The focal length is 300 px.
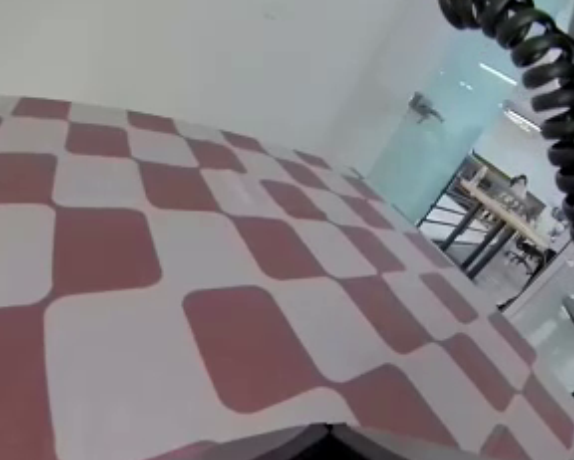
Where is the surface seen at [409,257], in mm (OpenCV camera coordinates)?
(162, 35, 379)

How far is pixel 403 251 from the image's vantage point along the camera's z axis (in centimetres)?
38.4

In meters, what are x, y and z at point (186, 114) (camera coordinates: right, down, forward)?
(-0.327, -0.377, 0.962)

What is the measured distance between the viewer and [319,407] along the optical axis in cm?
14.7

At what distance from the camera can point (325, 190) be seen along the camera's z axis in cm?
44.9

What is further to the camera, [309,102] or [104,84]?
[309,102]

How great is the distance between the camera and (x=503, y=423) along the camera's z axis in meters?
0.181

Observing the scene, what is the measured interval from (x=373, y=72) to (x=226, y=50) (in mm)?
628

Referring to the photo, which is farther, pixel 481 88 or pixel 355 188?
pixel 481 88

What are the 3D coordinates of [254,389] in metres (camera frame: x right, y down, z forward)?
(-0.019, 0.082, 0.143)

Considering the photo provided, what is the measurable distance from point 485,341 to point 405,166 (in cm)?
142.0

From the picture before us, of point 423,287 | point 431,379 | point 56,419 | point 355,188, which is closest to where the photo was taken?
point 56,419

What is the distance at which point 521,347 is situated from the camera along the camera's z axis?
30.8 cm

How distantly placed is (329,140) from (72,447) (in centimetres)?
136.2

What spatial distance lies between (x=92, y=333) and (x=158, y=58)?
916mm

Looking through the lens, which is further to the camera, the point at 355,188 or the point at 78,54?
the point at 78,54

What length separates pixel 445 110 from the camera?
4.655ft

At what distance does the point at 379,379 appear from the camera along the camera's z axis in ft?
0.589

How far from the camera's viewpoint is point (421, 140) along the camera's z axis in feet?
4.871

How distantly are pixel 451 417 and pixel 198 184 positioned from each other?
0.994ft

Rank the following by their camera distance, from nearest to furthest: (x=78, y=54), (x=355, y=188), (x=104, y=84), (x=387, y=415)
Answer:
(x=387, y=415) → (x=355, y=188) → (x=78, y=54) → (x=104, y=84)

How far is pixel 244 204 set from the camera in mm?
306

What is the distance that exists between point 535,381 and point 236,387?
1.136 feet
